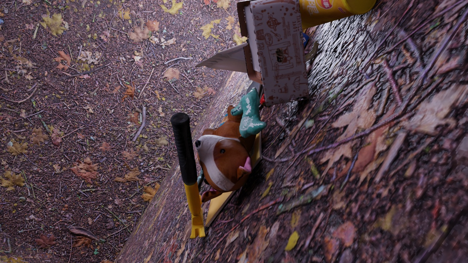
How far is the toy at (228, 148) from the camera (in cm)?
63.8
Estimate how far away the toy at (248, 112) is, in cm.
59.4
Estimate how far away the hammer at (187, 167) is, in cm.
64.2
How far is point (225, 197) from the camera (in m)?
0.73
